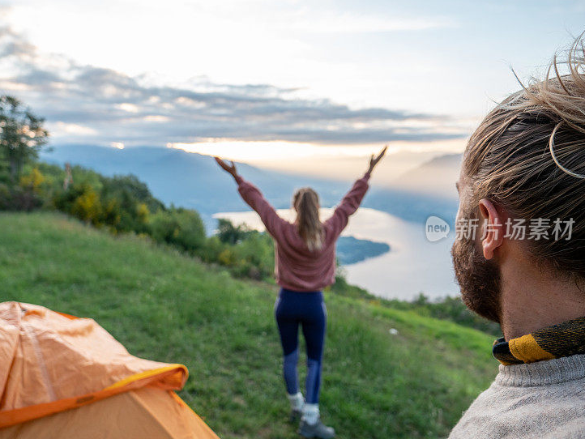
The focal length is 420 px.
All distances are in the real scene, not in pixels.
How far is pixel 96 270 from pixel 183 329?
305 cm

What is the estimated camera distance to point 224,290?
7726mm

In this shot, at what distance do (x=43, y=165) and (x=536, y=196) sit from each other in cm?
4701

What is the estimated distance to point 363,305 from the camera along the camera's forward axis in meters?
12.4

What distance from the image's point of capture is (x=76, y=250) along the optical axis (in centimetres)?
922

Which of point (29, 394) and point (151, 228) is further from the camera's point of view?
point (151, 228)

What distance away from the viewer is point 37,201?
58.7 ft

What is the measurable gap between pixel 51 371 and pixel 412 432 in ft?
11.2

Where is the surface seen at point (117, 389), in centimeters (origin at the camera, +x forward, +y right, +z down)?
(200, -86, 83)

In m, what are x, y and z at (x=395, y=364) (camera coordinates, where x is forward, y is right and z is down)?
(5.40, 1.33, 1.87)

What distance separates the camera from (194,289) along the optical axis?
24.8 feet

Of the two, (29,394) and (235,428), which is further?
(235,428)

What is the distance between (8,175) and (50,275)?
20388 mm

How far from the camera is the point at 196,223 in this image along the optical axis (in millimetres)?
23190

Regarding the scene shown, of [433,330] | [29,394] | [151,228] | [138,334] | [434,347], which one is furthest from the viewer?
[151,228]

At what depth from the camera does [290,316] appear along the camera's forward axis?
3.55 m

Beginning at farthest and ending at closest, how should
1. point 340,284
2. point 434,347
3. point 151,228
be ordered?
point 340,284
point 151,228
point 434,347

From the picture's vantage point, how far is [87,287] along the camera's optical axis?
276 inches

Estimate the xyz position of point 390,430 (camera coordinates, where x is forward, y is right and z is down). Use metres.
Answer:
(4.02, 0.95, 2.04)

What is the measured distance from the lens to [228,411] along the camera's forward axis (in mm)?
3956

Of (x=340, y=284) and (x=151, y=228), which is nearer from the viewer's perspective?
(x=151, y=228)

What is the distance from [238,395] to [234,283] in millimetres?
4823

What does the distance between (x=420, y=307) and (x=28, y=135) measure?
31.9 metres
